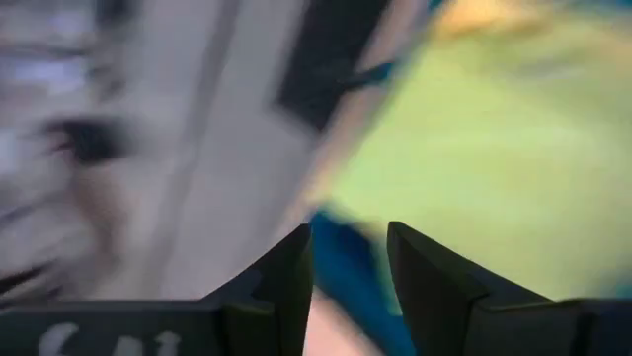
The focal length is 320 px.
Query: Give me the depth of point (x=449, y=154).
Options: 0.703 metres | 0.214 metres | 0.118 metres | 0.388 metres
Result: 0.214 metres
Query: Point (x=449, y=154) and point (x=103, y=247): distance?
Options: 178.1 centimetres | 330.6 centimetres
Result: 330.6 centimetres
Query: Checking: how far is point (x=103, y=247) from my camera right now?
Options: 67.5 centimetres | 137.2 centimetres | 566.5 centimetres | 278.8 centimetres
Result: 278.8 centimetres
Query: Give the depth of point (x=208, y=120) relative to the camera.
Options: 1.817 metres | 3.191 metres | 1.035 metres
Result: 1.817 metres
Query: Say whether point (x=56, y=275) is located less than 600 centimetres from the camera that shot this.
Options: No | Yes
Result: Yes
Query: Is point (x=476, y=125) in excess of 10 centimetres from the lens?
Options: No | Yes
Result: Yes
